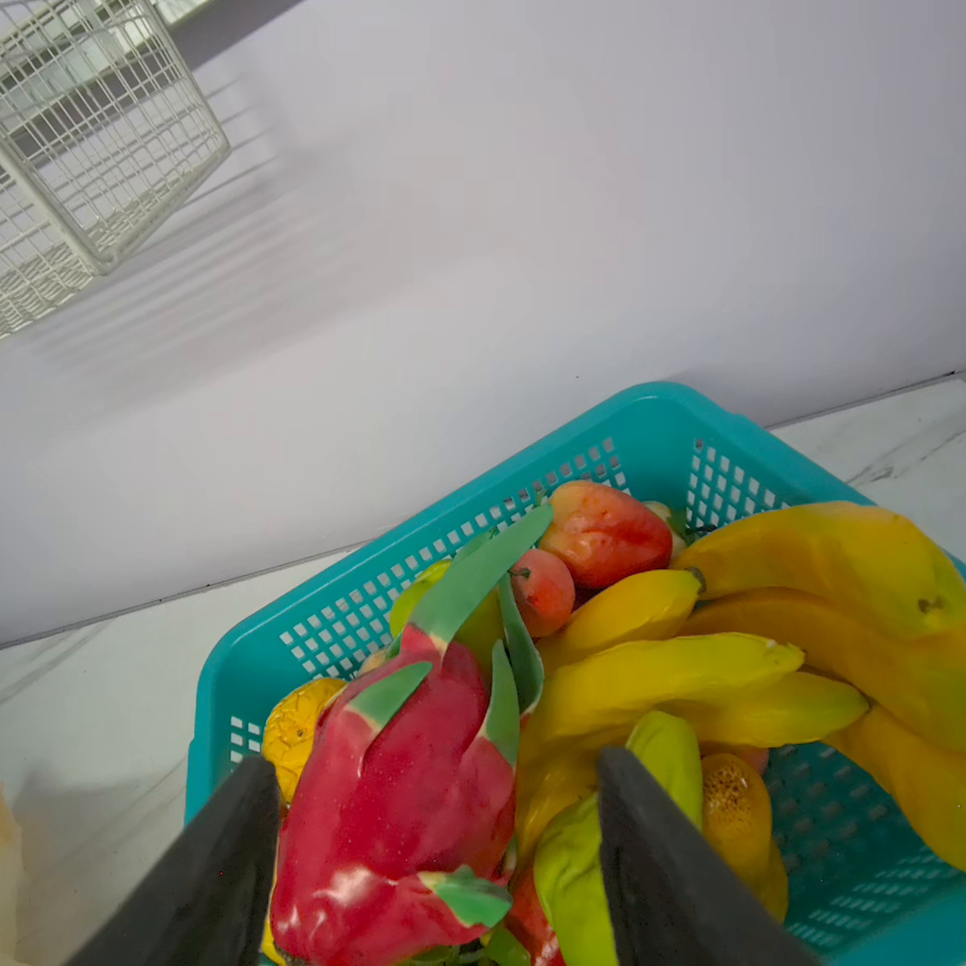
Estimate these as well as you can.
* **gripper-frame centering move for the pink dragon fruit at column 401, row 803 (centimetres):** 0.8 to the left, 9.8 down
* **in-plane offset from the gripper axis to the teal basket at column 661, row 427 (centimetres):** 15.0 to the right, 4.6 down
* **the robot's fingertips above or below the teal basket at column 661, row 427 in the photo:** below
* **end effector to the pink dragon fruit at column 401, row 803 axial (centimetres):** 5.9
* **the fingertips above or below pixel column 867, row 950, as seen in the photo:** above
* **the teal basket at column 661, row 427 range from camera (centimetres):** 34.3
